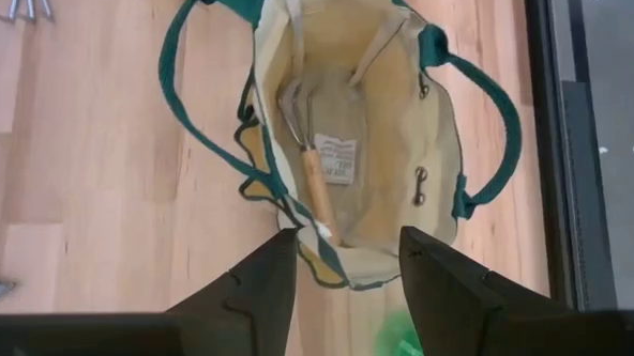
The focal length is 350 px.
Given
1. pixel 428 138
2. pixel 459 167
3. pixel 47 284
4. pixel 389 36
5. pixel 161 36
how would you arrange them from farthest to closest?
pixel 161 36, pixel 47 284, pixel 389 36, pixel 428 138, pixel 459 167

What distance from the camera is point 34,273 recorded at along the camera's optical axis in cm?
28.5

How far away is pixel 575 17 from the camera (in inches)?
60.54

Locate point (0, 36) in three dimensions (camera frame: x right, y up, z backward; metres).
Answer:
(-0.281, 0.126, -0.308)

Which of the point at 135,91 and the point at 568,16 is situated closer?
the point at 135,91

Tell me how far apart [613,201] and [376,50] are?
1650 millimetres

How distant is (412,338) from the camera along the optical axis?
33.0 centimetres

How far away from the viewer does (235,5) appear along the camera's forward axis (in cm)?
19.6

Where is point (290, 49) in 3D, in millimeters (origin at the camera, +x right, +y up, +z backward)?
(-21, 104, -281)

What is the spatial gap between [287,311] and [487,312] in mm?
48

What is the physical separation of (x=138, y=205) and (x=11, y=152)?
0.376ft

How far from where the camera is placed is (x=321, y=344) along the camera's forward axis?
31.7 centimetres

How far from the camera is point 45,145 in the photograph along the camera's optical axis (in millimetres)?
301

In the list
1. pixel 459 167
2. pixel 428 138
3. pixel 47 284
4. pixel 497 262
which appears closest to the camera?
pixel 459 167

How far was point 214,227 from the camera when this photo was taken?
318 millimetres

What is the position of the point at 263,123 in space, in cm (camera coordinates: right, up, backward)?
(-3.0, 3.1, -19.8)

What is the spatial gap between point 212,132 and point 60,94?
13.7 cm

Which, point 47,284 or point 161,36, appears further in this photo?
point 161,36

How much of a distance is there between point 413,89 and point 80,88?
0.292 meters

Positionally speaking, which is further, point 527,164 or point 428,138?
point 527,164

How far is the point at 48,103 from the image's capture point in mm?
307

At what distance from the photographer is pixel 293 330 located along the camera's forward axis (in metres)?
0.315

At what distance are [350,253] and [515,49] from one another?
35.4cm
